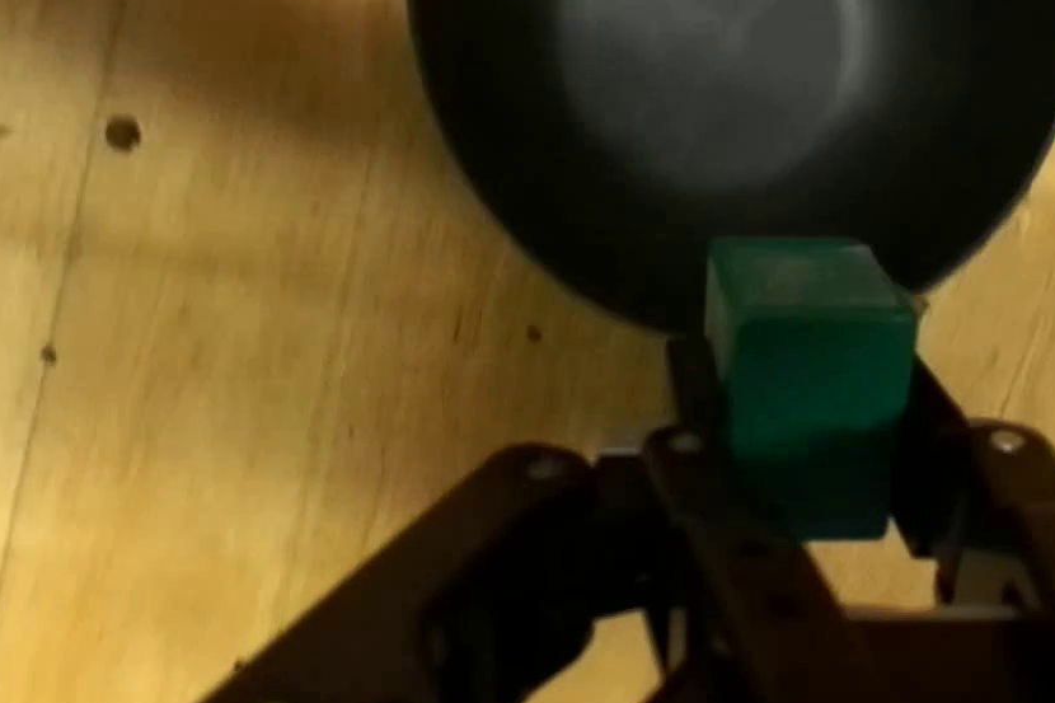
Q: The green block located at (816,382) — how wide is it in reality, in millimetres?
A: I'd say 28 millimetres.
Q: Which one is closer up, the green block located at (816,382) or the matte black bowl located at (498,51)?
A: The green block is the nearer one.
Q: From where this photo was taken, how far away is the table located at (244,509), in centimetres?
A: The camera is 29.2 centimetres from the table located at (244,509).
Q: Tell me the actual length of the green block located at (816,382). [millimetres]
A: Probably 51 millimetres.
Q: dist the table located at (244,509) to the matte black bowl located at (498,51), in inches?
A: 6.3 inches or so.
